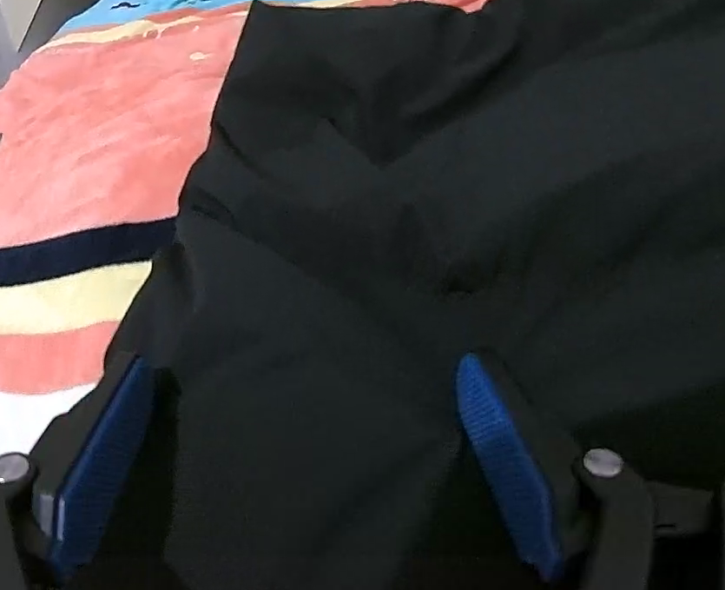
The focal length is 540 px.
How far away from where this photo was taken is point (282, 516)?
0.099 meters

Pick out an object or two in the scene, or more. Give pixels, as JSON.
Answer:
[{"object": "large black garment", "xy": [574, 198]}]

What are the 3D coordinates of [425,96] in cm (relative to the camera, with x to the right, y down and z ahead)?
(2.1, -6.4, 16.4)

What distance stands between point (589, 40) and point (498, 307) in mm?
104

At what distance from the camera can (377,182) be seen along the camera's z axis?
14.6 cm

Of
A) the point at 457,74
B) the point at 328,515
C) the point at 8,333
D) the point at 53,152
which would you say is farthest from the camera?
the point at 53,152

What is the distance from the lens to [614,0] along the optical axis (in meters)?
0.155

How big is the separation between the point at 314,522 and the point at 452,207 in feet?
0.271

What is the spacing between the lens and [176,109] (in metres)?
0.399

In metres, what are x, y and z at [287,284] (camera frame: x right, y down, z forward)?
(-0.018, -0.002, 0.130)

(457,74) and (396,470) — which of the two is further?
(457,74)

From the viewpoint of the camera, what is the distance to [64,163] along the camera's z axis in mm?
363

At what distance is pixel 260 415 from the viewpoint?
0.112 m

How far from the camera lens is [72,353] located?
0.224 meters

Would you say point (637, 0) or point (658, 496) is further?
point (637, 0)

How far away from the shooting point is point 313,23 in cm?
18.7

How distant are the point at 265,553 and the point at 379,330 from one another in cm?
5.8

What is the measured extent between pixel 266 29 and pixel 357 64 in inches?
1.86
